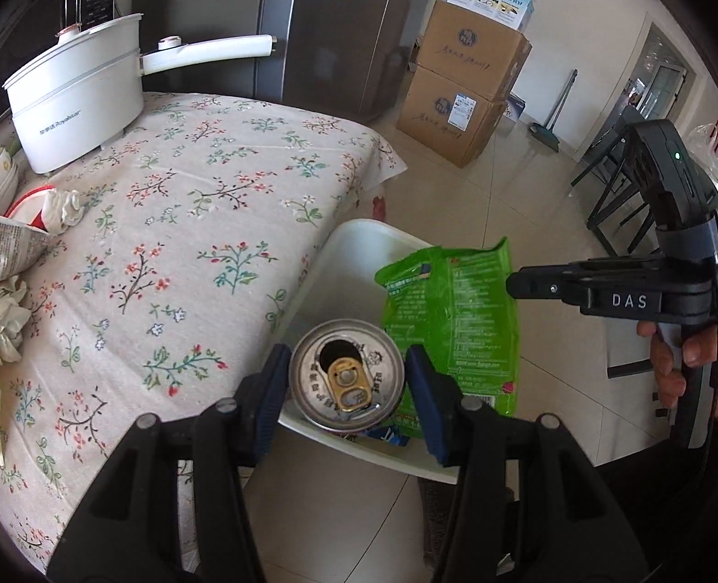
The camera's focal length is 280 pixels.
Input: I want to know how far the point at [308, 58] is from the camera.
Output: 38.8 cm
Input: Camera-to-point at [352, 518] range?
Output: 34.2 cm
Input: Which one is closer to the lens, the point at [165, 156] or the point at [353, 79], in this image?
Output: the point at [165, 156]
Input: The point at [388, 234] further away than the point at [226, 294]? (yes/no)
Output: yes
